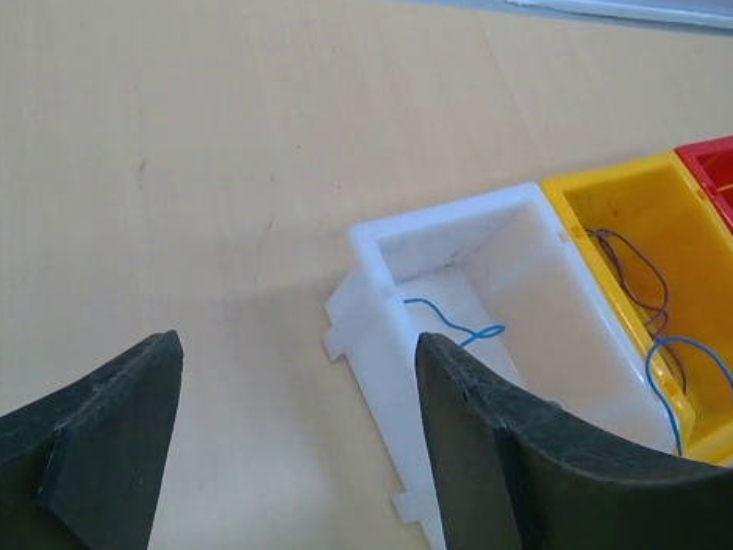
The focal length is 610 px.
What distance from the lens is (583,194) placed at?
36.1 centimetres

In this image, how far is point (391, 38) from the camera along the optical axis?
1.528 ft

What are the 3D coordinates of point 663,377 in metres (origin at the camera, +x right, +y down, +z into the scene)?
(0.142, 0.049, 0.303)

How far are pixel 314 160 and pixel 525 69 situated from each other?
0.731ft

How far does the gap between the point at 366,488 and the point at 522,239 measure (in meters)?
0.16

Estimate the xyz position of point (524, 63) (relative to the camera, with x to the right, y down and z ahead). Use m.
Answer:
(0.129, -0.174, 0.511)

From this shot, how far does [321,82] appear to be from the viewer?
42.0 centimetres

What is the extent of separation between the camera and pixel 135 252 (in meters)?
0.32

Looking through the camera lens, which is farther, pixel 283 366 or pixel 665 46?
pixel 665 46

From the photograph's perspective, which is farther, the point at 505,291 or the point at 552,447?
the point at 505,291

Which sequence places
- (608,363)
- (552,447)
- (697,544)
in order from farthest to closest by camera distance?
(608,363) > (552,447) > (697,544)

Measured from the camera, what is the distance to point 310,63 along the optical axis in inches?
16.70

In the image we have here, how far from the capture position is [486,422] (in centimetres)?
9.2

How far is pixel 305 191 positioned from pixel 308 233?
3.0 centimetres

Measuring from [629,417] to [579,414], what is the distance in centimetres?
3.1

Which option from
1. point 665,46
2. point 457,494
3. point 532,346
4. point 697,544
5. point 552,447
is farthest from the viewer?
point 665,46

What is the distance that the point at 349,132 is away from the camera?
409 mm

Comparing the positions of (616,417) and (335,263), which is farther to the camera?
(335,263)

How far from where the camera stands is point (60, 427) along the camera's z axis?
0.09 meters

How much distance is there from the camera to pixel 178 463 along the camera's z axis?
282 mm

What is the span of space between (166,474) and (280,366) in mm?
78

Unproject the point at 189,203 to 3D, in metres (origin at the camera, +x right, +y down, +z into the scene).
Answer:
(-0.101, -0.041, 0.342)

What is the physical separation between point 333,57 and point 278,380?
0.24 m
